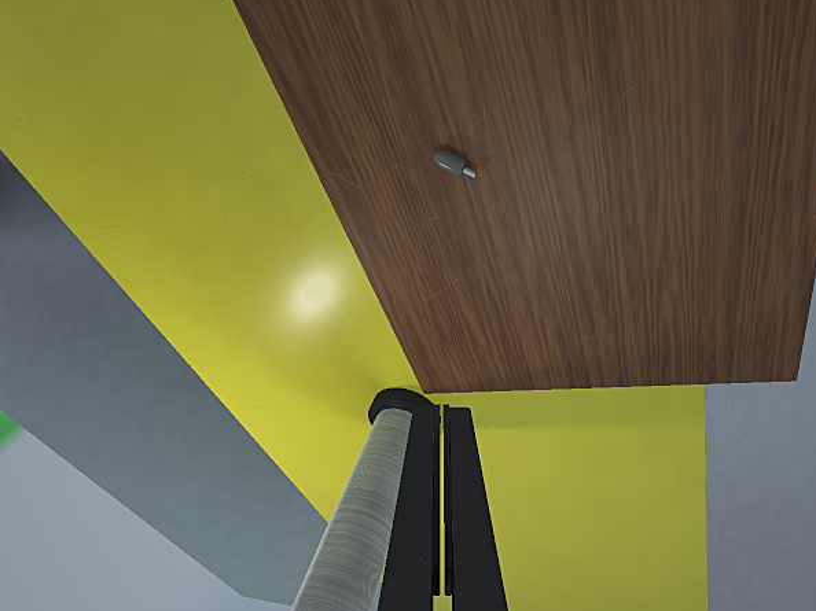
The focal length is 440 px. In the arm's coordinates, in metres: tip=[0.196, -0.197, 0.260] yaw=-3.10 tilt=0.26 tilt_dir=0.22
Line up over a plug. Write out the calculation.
Plug: at (454, 164)
Going straight down, the gripper lands at: (542, 103)
Gap right in the image ≈ -0.059 m
Gap up in the image ≈ -0.042 m
Image right, in the arm's axes = (cos(yaw), sin(yaw)) = (cos(-3.10), sin(-3.10)) = (-0.999, -0.042)
Image up, in the arm's axes = (-sin(yaw), cos(yaw)) = (0.042, -0.999)
Move = gap right × image right + gap up × image up = -0.059 × (-0.999, -0.042) + (-0.042) × (0.042, -0.999) = (0.057, 0.044) m
Target = tip + move = (0.196, -0.197) + (0.057, 0.044) = (0.253, -0.153) m
Distance to move = √(0.057² + 0.044²) = 0.072 m
Lined up before the move (within 0.02 m)? 0.072 ≥ 0.02, so no
